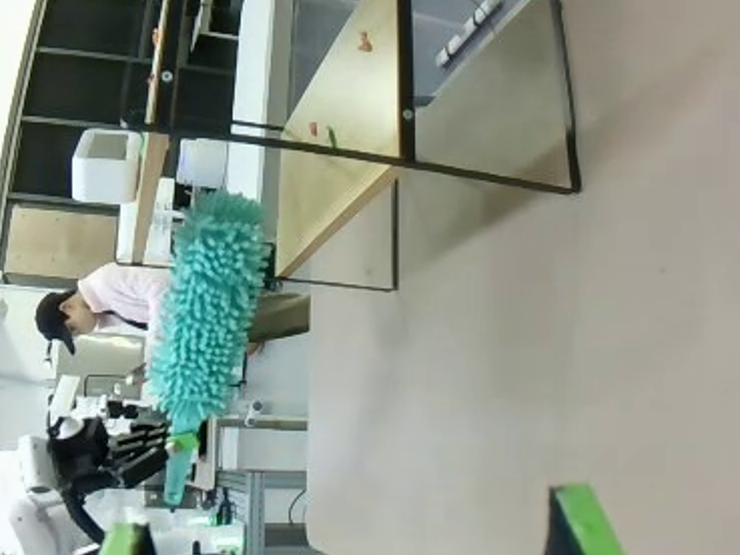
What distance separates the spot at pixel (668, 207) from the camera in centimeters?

47.6 centimeters

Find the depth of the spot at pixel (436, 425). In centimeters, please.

79.1 centimeters

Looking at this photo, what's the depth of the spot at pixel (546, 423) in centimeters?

59.3 centimeters

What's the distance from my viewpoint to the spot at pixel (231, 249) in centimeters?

77.3 centimeters

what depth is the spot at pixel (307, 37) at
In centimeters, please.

235.3 centimeters

